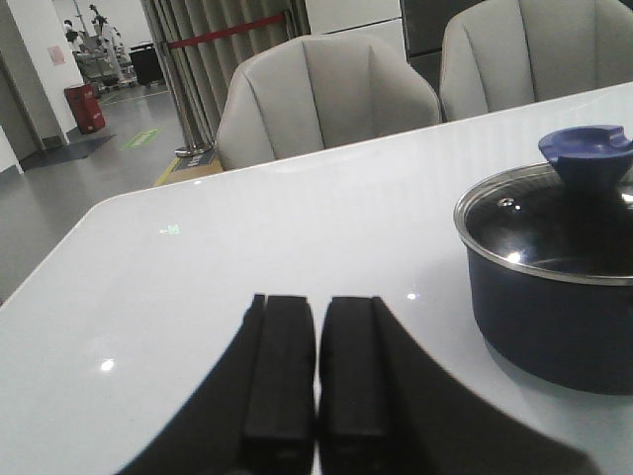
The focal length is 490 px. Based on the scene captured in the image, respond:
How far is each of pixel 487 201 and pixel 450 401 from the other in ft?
1.037

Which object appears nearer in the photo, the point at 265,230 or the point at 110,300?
the point at 110,300

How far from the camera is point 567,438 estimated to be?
284 mm

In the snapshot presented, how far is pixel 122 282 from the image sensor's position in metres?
0.583

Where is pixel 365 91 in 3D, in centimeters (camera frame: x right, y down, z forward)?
(10.6, -27.5, 106.5)

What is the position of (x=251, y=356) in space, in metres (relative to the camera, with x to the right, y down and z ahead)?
(-0.012, 0.026, 0.091)

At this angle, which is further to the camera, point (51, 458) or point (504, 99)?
point (504, 99)

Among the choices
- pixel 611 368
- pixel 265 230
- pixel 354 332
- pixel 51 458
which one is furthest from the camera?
pixel 265 230

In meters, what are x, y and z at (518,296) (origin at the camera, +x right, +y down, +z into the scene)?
(0.122, 0.048, 0.297)

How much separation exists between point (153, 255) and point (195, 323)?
19.5 cm

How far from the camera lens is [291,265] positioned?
0.535 meters

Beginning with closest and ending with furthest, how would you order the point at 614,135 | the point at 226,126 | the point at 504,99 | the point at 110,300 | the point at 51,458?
the point at 614,135
the point at 51,458
the point at 110,300
the point at 226,126
the point at 504,99

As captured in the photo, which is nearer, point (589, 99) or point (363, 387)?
point (363, 387)

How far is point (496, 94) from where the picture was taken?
1.095 metres

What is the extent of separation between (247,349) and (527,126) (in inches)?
31.48

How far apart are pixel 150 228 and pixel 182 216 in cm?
4.9

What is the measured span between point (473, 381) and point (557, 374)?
5.4 cm

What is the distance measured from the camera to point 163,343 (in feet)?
1.478

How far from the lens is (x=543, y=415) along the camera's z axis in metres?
0.302

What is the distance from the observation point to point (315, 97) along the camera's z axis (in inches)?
43.17

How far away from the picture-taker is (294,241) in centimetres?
58.8

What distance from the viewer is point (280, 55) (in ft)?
3.515

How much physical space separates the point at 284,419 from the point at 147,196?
839mm
